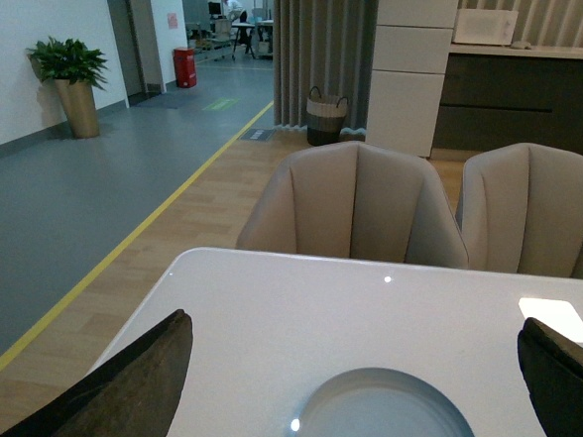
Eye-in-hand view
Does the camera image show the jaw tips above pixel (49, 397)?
Yes.
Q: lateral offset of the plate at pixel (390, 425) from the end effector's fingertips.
About 7.7 centimetres to the right.
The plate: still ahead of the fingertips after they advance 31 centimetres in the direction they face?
no
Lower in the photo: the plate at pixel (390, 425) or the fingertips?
The plate at pixel (390, 425) is lower in the photo.
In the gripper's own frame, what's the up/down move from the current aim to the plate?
I'd say 34.6 centimetres down.
